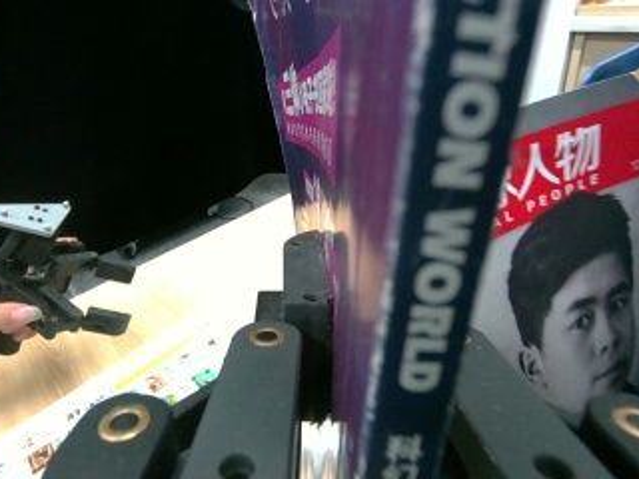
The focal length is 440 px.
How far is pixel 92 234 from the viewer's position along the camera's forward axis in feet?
4.86

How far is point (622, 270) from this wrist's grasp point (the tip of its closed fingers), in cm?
25.5

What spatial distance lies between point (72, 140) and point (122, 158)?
16.6 cm

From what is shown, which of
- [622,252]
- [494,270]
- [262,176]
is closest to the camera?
[494,270]

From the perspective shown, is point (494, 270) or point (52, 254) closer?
point (494, 270)

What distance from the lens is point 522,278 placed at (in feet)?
0.82

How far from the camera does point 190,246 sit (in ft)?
2.13

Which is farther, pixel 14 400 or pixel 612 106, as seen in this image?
pixel 14 400

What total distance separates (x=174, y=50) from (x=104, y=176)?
0.48 m

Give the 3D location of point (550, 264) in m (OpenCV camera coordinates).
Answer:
(0.134, 0.015, 0.259)

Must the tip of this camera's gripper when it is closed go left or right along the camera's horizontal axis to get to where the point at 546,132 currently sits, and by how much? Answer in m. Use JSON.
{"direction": "right", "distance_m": 0.120}

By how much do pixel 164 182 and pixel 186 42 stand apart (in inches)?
19.30

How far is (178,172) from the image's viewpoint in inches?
62.61

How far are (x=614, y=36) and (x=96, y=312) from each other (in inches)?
57.17

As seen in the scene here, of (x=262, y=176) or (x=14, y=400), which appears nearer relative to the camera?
(x=14, y=400)

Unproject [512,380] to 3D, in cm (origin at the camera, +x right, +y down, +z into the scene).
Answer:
(2.8, 2.1, 6.5)

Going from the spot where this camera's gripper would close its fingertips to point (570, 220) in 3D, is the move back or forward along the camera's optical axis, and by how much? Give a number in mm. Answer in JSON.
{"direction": "forward", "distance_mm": 148}

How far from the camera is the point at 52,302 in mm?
375

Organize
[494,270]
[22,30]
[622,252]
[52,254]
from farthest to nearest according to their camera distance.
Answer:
[22,30], [52,254], [622,252], [494,270]

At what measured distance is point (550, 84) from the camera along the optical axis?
1388mm

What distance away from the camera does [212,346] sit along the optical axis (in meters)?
0.44

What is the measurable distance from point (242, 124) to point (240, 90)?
128mm

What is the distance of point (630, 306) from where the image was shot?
11.43 inches

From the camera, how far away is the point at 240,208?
6.548ft

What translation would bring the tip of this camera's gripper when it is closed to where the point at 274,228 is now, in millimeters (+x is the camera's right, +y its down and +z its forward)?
(-73, -24, 558)

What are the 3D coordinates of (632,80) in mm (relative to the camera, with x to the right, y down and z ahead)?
(170, -87, 244)

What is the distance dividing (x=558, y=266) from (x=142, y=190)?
1.50 meters
